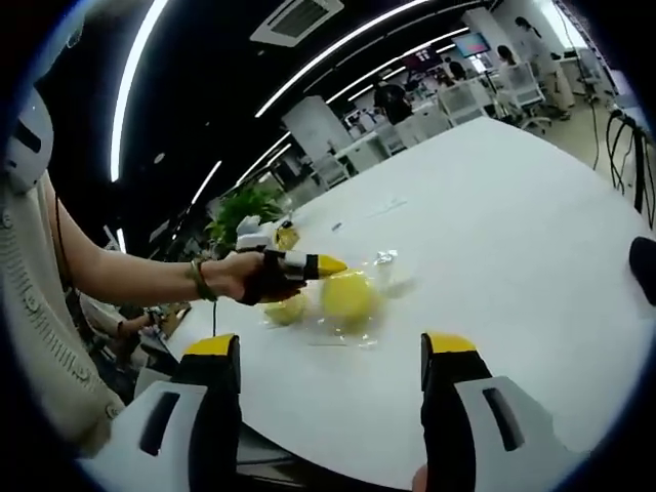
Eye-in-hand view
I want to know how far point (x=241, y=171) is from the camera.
5.329 m

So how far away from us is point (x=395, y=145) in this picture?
2.870 m

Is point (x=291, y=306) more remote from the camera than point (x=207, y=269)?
Yes

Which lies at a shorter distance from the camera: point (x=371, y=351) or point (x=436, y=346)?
Point (x=436, y=346)

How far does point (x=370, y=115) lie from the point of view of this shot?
5.013 m

